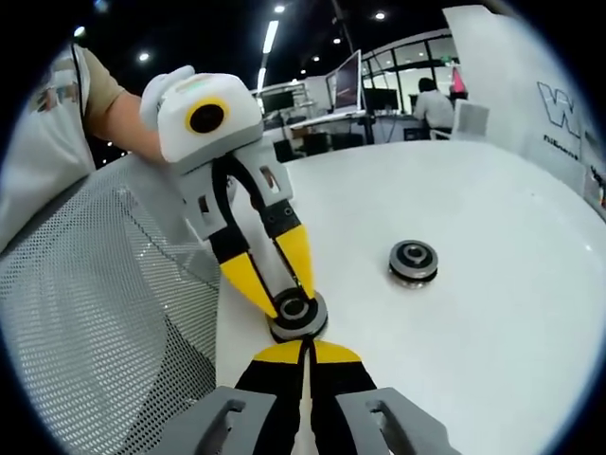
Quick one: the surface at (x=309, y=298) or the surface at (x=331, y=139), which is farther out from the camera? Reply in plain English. The surface at (x=331, y=139) is farther.
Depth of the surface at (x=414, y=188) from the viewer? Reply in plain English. It's about 280 mm away.
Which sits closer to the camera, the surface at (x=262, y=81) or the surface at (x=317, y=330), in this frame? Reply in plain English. The surface at (x=317, y=330) is closer.
